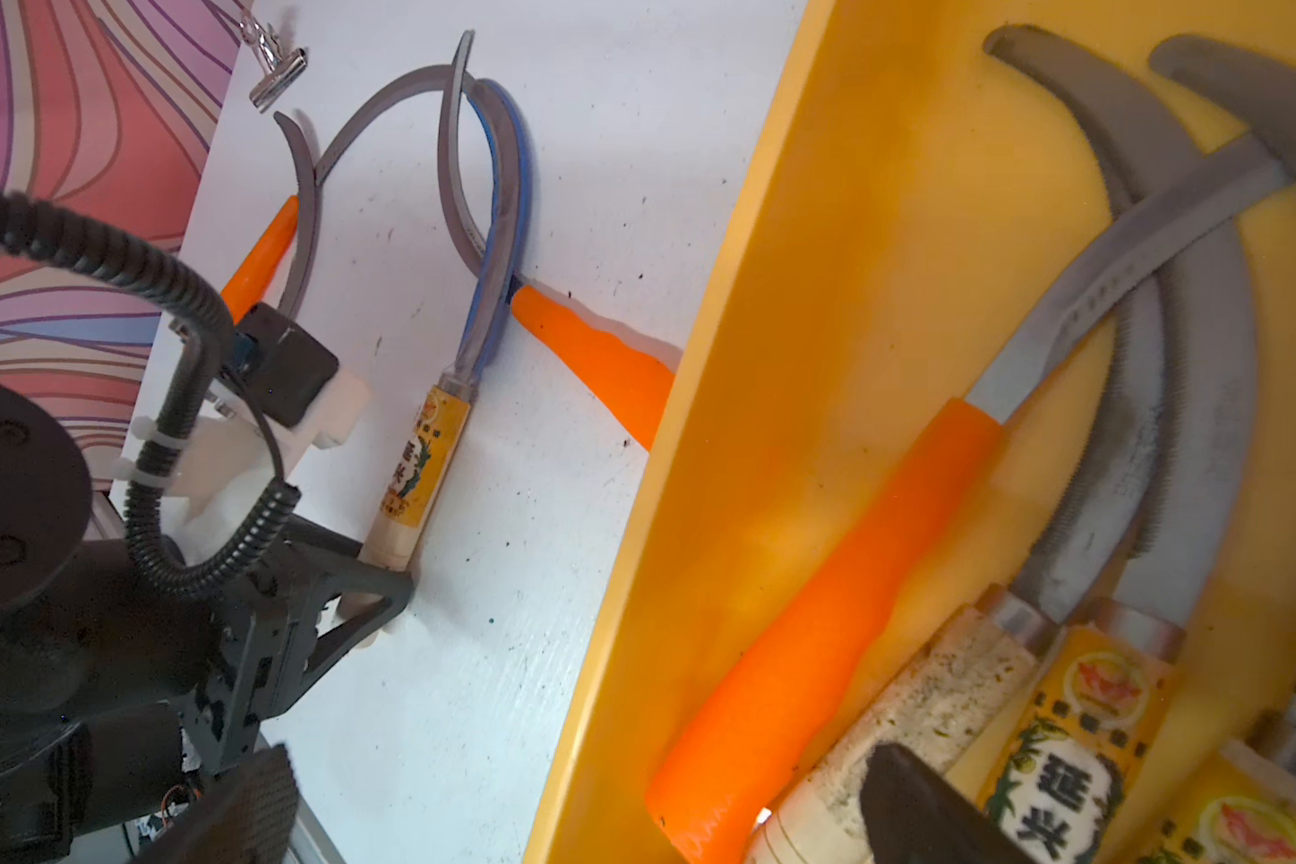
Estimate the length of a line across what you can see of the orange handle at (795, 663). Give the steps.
True size ≈ 14.4 cm
Edges: (679, 851), (960, 400)
Size in the image = sqrt((960 - 679)^2 + (851 - 400)^2) = 531 px
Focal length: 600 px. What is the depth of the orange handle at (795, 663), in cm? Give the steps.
Distance = focal length * true size / size in the image = 600 * 14.4 / 531 = 16.3 cm
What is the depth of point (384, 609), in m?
0.29
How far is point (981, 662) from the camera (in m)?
0.15
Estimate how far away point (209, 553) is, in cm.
21.7
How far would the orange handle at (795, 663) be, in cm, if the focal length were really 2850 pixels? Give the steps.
Distance = focal length * true size / size in the image = 2850 * 14.4 / 531 = 77.3 cm
